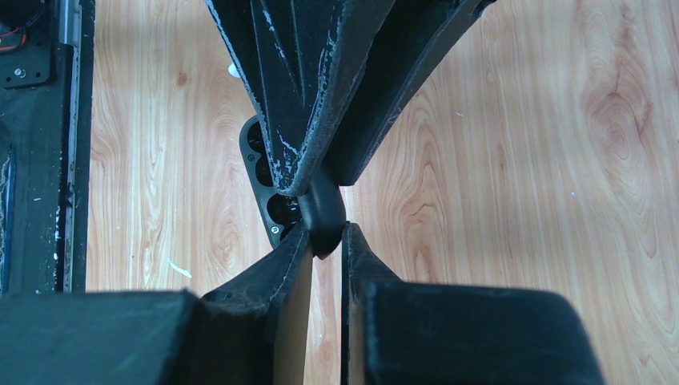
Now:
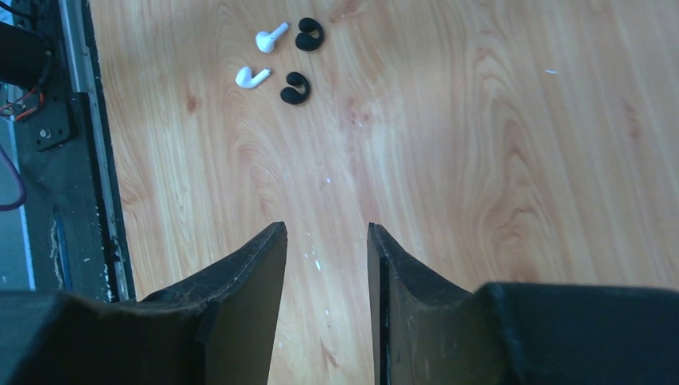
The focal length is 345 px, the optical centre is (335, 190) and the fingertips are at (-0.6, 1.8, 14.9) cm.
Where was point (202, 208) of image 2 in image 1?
[174, 168]
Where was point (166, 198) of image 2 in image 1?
[139, 154]
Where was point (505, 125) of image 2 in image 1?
[425, 144]
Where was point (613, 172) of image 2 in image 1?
[486, 187]
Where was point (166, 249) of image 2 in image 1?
[130, 200]
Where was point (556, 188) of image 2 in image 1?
[450, 193]
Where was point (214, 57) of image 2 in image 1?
[212, 46]
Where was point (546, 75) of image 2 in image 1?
[455, 116]
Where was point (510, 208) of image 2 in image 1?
[420, 202]
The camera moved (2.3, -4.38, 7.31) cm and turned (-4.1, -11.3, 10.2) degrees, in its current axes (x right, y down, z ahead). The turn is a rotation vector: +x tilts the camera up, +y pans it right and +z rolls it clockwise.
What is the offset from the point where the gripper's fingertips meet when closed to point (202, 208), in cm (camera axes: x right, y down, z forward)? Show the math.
In image 1: (174, 168)
Lens distortion: small
Without the rotation = (174, 168) rotated by (4.1, 11.3, -10.2) degrees = (247, 167)
Parallax in x = 247 - 202 = 45 px
Pixels from centre = 247 - 335 = -88 px
Depth = (focal length * move right - pixels from centre * move ahead) / parallax = (345 * 2.3 - (-88) * 7.31) / 45 = (793.5 - (-643.28)) / 45 = 1436.78 / 45 = 31.9 cm
Right of the camera = (x - centre x) * depth / focal length = (202 - 335) * 31.9 / 345 = -12.3 cm
Down from the camera = (y - centre y) * depth / focal length = (208 - 190) * 31.9 / 345 = 1.7 cm
From the fingertips = (right, down, depth) - fingertips = (-12.3, 1.7, 31.9) - (-0.6, 1.8, 14.9) = (-11.7, -0.1, 17.0) cm
Is that point where the fingertips would close? no
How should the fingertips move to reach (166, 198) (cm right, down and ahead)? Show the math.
In image 1: (139, 154)
Lens distortion: small
Without the rotation = (139, 154) rotated by (4.1, 11.3, -10.2) degrees = (215, 160)
Parallax in x = 215 - 166 = 49 px
Pixels from centre = 215 - 335 = -120 px
Depth = (focal length * move right - pixels from centre * move ahead) / parallax = (345 * 2.3 - (-120) * 7.31) / 49 = (793.5 - (-877.2)) / 49 = 1670.7 / 49 = 34.1 cm
Right of the camera ~ -16.9 cm
Down from the camera ~ 0.8 cm
From the fingertips = (right, down, depth) - fingertips = (-16.9, 0.8, 34.1) - (-0.6, 1.8, 14.9) = (-16.3, -1.0, 19.2) cm
Is that point where the fingertips would close? no
